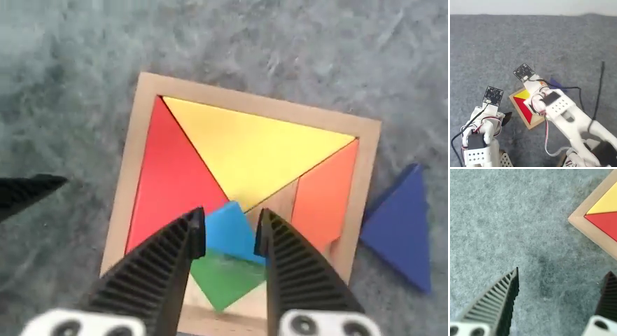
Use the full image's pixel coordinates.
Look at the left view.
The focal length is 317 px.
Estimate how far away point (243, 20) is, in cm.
16.3
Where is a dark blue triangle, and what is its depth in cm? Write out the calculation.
Pixel: (399, 224)
Edge pixels: (361, 230), (428, 228)
Size in the image = sqrt((428 - 361)**2 + (230 - 228)**2) = 67 px
Real size ~ 3.3 cm
Distance from the camera = focal length * real size / size in the image = 317 * 3.3 / 67 = 15.6 cm
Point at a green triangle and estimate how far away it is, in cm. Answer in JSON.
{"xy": [224, 281], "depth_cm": 15.8}
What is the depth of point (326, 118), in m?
0.157
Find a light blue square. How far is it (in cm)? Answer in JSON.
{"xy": [234, 235], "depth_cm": 15.5}
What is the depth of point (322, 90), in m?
0.163
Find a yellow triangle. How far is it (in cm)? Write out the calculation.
Pixel: (259, 149)
Edge pixels: (240, 204), (259, 116)
Size in the image = sqrt((259 - 240)**2 + (204 - 116)**2) = 90 px
Real size ~ 4.5 cm
Distance from the camera = focal length * real size / size in the image = 317 * 4.5 / 90 = 15.8 cm
